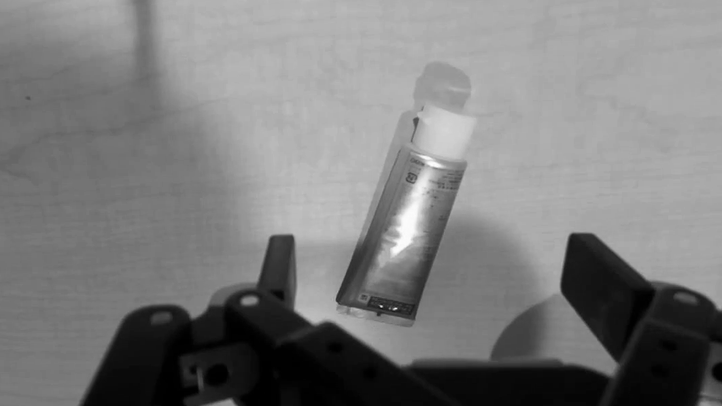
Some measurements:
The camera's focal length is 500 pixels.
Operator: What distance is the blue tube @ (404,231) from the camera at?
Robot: 304 mm.
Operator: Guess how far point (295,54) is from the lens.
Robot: 286 mm.
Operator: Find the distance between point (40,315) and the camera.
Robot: 317 mm.
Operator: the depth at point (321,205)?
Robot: 315 mm.
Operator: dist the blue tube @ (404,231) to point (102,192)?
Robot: 185 mm.
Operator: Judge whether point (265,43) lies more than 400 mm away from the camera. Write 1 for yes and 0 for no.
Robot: 0
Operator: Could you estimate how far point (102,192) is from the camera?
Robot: 298 mm.
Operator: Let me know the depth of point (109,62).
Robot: 276 mm.
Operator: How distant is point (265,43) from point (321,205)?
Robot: 102 mm.
